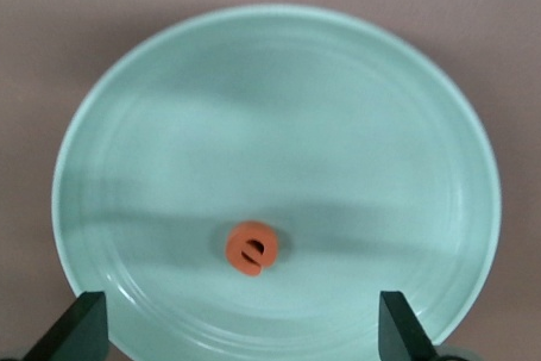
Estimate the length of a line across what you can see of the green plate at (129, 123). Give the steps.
Actual span ~ 19.5 cm
Edges: (51, 206), (501, 206)
Apparent span = 501 - 51 = 450 px
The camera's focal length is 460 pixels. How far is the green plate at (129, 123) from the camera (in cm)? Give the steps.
Distance = focal length * actual span / apparent span = 460 * 19.5 / 450 = 19.9 cm
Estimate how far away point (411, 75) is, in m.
0.190
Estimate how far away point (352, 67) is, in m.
0.200
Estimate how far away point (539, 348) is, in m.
0.254
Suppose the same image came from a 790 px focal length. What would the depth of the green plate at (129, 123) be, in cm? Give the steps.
Distance = focal length * actual span / apparent span = 790 * 19.5 / 450 = 34.2 cm
